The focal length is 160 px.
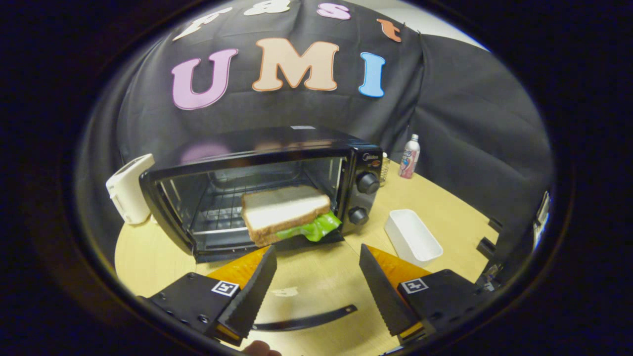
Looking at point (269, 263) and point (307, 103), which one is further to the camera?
point (307, 103)

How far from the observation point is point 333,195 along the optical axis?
0.246 m

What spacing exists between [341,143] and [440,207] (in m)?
0.403

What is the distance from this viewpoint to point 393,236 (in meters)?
0.261

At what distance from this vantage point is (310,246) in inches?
10.17

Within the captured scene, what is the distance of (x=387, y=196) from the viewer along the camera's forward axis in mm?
437

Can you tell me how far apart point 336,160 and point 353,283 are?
8.20 inches

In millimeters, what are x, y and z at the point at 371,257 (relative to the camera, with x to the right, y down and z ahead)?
(40, 66, 111)

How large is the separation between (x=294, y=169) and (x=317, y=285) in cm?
29.0

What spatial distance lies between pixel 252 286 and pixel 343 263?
190 mm

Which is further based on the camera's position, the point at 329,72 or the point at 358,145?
the point at 329,72

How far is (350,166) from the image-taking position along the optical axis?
7.81 inches

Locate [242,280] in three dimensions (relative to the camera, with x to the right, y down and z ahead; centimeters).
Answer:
(-4.9, 6.9, 7.5)

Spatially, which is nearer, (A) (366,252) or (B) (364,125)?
(A) (366,252)

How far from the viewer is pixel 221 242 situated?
19.9 cm

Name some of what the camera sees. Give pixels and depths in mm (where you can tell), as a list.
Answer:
- spray bottle [409,156]: 526 mm
- white rectangular tray [413,236]: 247 mm
- black toaster oven [257,153]: 154 mm
- dark curved strip [306,321]
- wooden table [445,207]: 386 mm
- white toaster [129,188]

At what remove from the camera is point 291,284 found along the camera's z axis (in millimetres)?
186

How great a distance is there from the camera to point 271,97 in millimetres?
515
